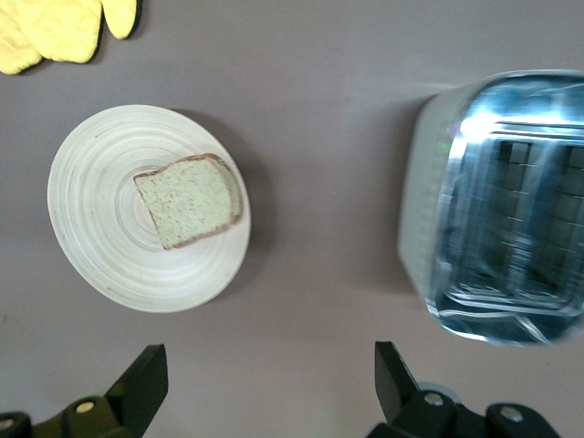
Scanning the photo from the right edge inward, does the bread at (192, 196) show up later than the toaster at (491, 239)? Yes
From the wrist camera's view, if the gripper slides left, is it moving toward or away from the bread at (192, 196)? Toward
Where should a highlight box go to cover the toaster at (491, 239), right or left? Right
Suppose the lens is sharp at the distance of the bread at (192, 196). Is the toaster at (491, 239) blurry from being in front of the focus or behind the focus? In front of the focus
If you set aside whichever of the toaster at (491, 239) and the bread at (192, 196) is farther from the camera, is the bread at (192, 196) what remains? No
